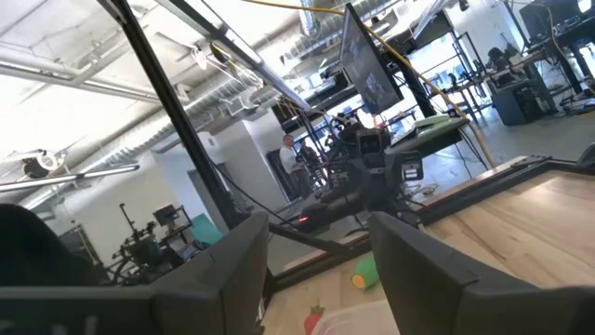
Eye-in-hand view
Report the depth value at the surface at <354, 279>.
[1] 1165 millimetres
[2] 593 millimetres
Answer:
[2]
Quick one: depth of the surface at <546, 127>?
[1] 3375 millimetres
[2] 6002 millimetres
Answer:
[1]
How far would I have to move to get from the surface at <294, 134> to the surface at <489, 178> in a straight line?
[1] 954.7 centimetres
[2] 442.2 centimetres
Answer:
[2]
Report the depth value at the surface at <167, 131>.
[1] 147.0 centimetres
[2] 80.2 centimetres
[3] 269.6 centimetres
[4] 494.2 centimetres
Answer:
[4]
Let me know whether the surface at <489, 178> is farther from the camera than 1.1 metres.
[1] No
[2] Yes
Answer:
[1]
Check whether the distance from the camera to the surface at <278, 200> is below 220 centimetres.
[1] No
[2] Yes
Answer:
[1]
